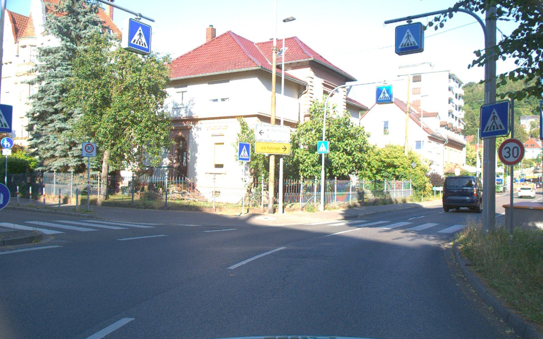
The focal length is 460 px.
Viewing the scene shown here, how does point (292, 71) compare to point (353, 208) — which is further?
point (292, 71)

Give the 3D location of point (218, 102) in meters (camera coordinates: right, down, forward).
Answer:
(-3.40, -3.62, 27.04)

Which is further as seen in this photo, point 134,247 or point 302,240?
point 302,240

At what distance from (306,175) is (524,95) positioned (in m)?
16.3

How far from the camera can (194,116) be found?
27900mm

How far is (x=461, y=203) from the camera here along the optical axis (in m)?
25.2

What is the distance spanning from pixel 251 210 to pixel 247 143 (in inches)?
137

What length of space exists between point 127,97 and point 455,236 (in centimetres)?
1605

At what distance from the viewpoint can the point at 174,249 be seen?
1014cm

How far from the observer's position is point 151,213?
20.5m

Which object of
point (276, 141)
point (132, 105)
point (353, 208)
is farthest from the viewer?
point (353, 208)

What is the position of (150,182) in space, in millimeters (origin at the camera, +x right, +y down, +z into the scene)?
(-8248, 1012, 29918)

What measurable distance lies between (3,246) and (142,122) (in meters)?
13.3

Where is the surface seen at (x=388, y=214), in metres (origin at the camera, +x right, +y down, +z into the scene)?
(6.02, 2.42, 24.39)

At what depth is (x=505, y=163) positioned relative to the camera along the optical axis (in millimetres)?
10419

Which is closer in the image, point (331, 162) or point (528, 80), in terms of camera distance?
point (528, 80)

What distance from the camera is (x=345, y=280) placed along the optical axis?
7.15 metres

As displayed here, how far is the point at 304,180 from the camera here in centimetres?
2484

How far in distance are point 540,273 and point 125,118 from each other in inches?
754

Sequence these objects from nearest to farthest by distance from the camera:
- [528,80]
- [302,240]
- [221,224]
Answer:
1. [528,80]
2. [302,240]
3. [221,224]

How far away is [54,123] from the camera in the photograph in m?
28.4

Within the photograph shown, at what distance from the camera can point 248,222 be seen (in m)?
18.3

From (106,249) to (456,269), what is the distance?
7.10 meters
